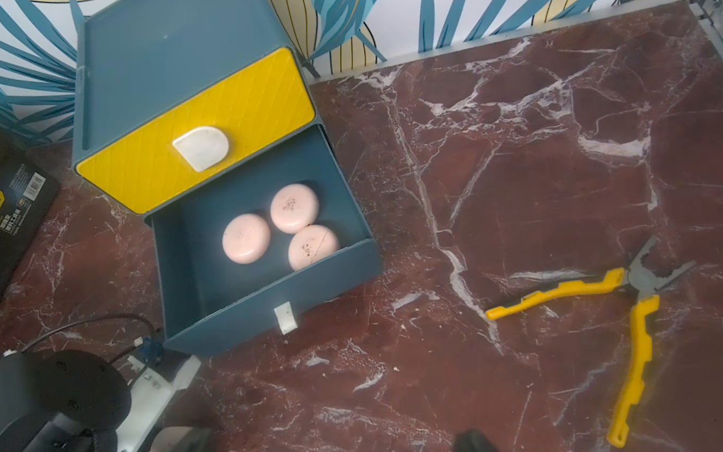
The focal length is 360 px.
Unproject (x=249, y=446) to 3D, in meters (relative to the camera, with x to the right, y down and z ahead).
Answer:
(-0.115, 0.210, 0.354)

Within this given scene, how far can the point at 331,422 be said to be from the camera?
13.80 inches

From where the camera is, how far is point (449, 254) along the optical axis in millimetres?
406

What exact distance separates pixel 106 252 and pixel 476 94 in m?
0.572

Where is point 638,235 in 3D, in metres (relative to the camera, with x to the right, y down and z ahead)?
(0.266, 0.009, 0.377)

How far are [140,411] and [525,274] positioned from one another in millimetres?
370

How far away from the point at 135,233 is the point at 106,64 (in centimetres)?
27.6

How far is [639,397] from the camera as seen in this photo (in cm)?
30.5

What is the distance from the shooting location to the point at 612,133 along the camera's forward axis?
43.3 centimetres

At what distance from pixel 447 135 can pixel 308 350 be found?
0.300 meters

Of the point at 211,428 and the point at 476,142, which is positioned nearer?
the point at 211,428

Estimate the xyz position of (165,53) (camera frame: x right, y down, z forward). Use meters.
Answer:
(-0.169, -0.138, 0.302)

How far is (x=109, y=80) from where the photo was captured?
0.995 ft

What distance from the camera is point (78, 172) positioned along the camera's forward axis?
0.261m

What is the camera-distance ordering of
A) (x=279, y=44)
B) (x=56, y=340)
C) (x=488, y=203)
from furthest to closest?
(x=56, y=340) > (x=488, y=203) > (x=279, y=44)

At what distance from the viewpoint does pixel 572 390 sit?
0.328m

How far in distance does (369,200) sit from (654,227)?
28.8 cm

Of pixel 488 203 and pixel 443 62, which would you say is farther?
pixel 443 62

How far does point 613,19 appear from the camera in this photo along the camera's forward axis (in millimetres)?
508

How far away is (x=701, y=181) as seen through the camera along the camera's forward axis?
15.33 inches

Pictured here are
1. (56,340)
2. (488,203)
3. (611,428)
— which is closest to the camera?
(611,428)

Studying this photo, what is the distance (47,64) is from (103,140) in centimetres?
48.6
